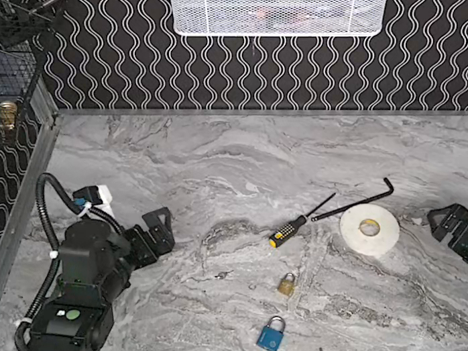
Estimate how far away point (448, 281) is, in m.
0.951
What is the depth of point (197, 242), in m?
1.003
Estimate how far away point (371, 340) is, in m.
0.880
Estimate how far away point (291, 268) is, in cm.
96.5
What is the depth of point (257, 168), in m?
1.119
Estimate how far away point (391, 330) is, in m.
0.892
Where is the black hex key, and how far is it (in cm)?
(386, 181), 109.6 cm
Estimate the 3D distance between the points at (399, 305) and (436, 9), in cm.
61.0
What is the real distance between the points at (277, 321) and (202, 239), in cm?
22.5
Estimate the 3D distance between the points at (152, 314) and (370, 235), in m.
0.447
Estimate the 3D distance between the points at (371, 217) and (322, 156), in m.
0.189
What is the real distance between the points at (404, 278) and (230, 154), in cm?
45.8
